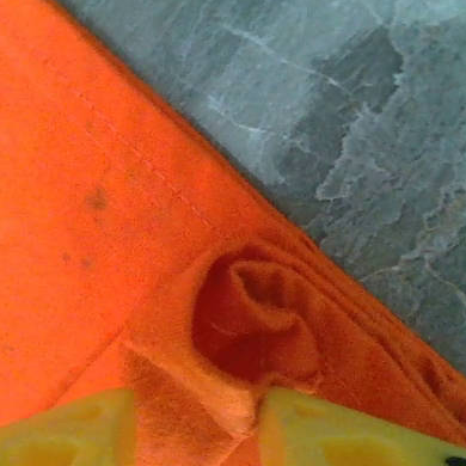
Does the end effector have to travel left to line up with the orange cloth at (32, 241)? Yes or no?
Yes.
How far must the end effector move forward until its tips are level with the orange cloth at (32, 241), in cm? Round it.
The fingertips would draw level with the orange cloth at (32, 241) after a forward move of 4 cm.
